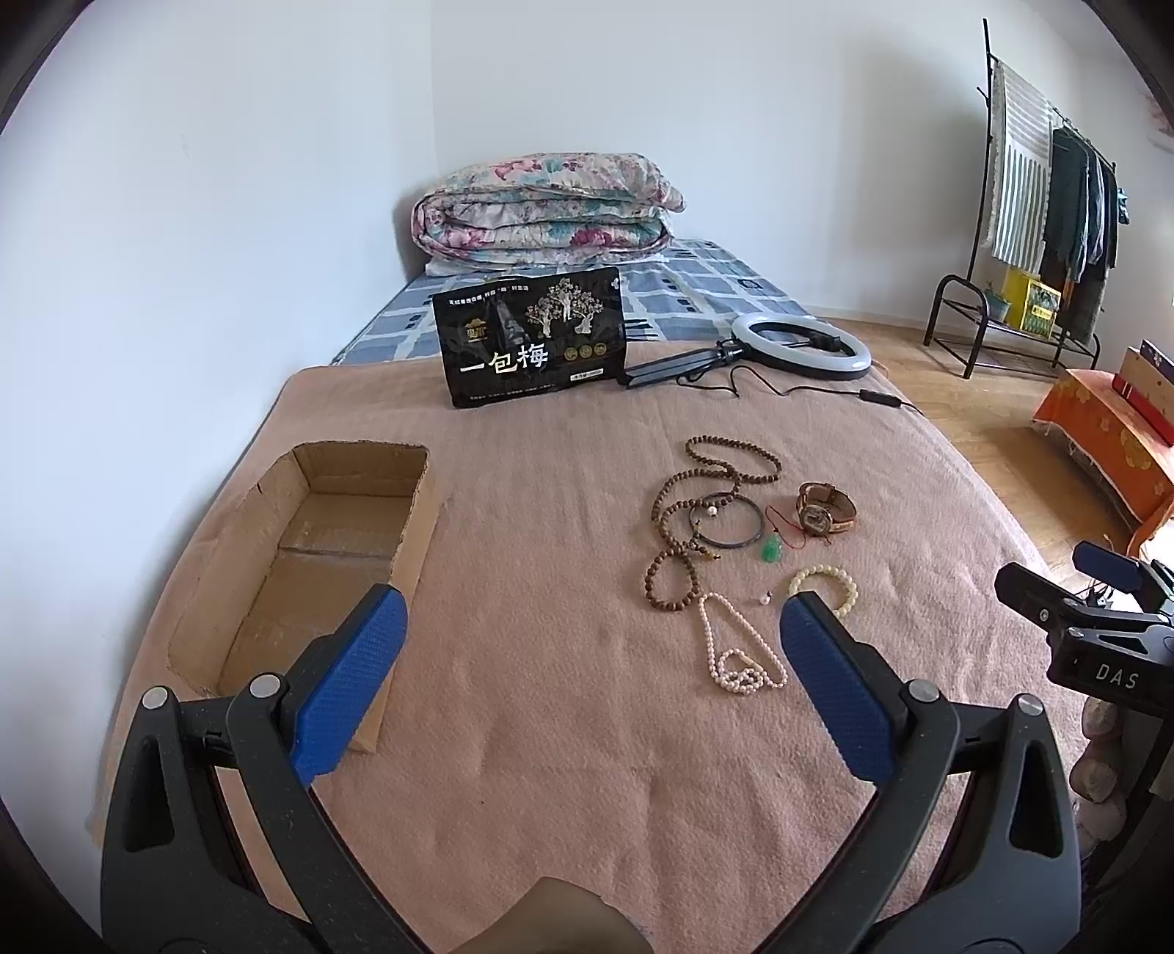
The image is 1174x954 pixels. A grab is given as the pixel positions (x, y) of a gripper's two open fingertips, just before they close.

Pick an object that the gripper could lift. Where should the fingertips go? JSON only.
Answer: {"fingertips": [[786, 495], [861, 529]]}

